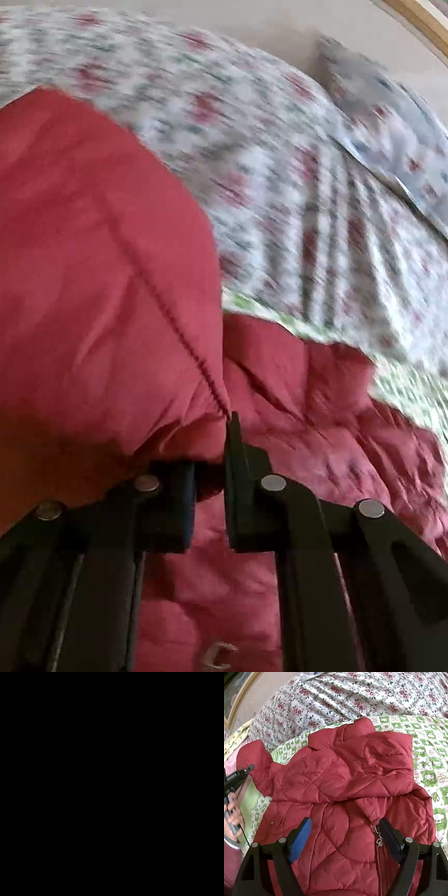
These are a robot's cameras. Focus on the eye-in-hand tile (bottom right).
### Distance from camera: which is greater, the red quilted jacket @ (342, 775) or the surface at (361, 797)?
The red quilted jacket @ (342, 775).

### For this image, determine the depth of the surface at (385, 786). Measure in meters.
0.168 m.

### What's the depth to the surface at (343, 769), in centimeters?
24.1 cm.

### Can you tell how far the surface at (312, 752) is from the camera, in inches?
15.3 in.

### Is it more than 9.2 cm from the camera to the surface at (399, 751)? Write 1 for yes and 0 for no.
1

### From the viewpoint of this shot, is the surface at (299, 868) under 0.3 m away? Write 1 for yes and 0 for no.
1

